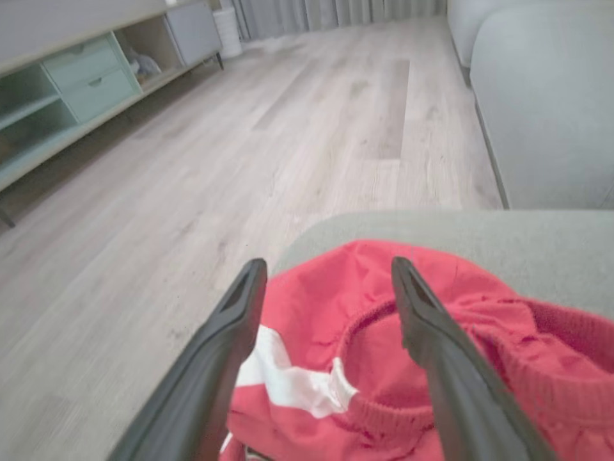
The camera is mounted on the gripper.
**I need to know which is nearer the camera, the point at (461, 171) or the point at (332, 121).**
the point at (461, 171)

**Compare the depth of the point at (410, 27) and the point at (330, 73); which is closer to the camera?**
the point at (330, 73)

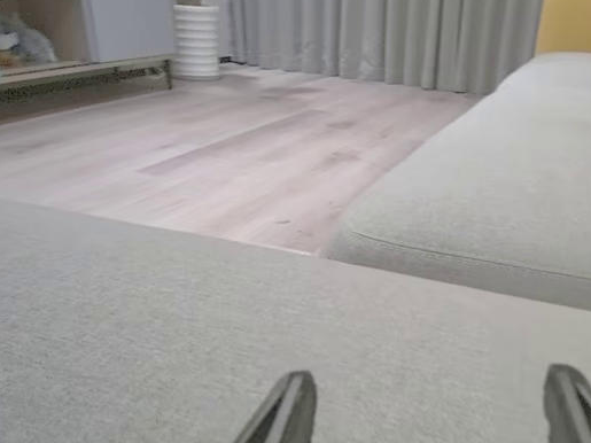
**I need to know which is nearer the camera, the point at (236, 59) or the point at (180, 102).**
the point at (180, 102)

**Compare the depth of the point at (387, 100) and the point at (214, 321); which is closer to the camera?**
the point at (214, 321)

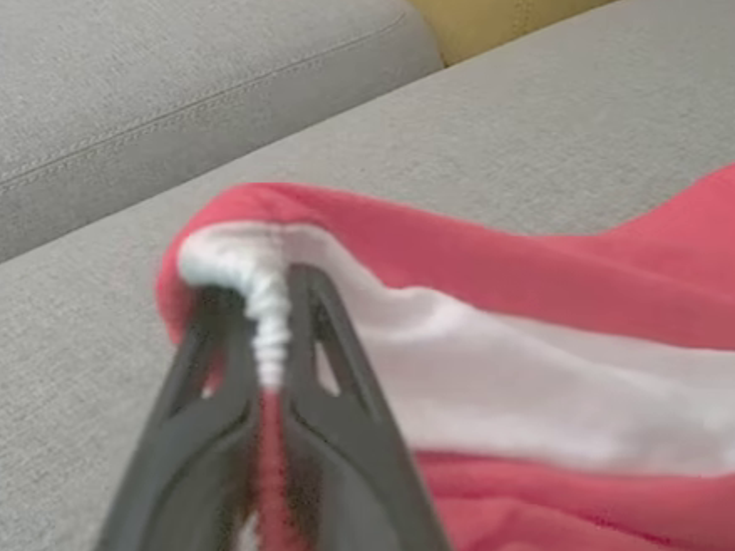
**I need to know which is nearer the camera, the point at (305, 12) or the point at (566, 208).**
the point at (566, 208)

**Compare the depth of the point at (521, 367) and the point at (344, 164); which is closer to the camera?**
the point at (521, 367)

